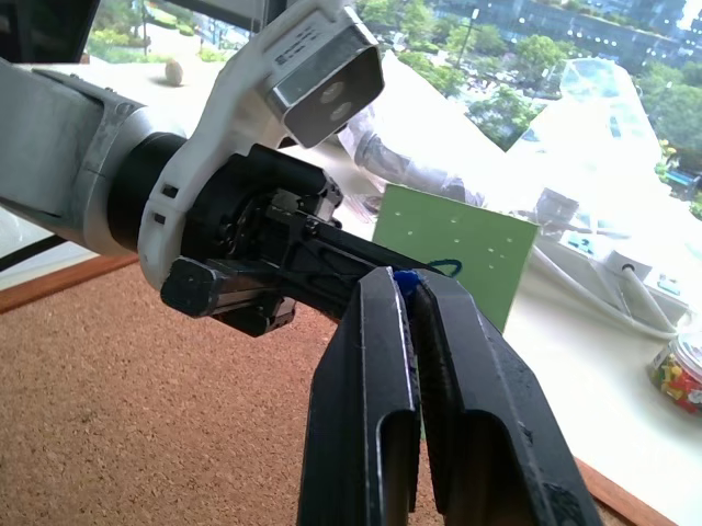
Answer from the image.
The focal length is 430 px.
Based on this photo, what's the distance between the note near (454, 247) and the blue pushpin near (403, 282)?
About 0.058m.
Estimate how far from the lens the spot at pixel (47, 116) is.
About 0.131m.
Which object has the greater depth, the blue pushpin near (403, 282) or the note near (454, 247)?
The note.
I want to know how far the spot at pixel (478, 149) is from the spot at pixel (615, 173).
About 0.140m.
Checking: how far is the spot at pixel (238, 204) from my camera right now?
About 0.135m.
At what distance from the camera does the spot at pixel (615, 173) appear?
About 0.440m.
